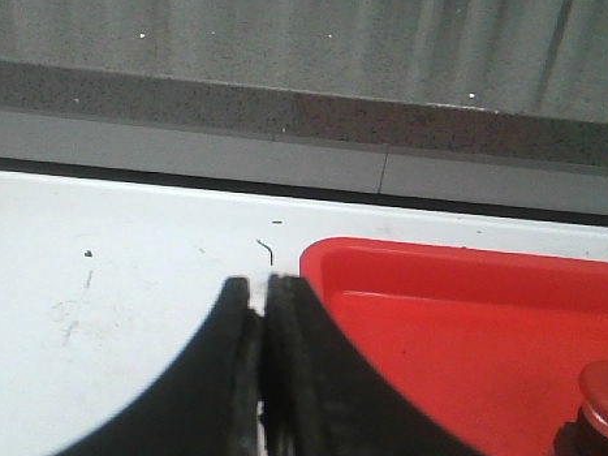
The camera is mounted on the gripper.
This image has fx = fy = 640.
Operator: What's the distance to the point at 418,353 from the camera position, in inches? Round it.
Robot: Approximately 15 inches
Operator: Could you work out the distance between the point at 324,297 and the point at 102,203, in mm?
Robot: Approximately 201 millimetres
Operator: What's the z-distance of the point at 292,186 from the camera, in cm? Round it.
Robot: Approximately 56 centimetres
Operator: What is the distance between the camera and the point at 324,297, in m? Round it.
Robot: Approximately 0.42 metres
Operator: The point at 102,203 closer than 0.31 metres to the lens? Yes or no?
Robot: No
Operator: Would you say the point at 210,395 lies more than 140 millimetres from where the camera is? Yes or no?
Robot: No
